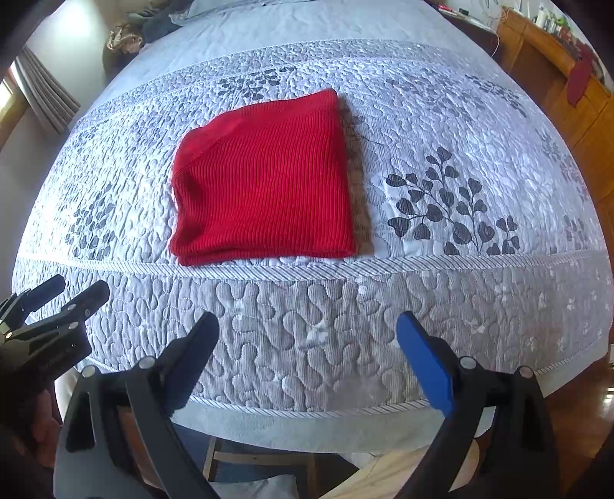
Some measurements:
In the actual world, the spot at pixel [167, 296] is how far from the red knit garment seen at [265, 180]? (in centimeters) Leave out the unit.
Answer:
19
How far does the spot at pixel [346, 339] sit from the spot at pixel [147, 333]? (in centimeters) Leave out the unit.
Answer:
25
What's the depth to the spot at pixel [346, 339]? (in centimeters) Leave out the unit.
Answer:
23
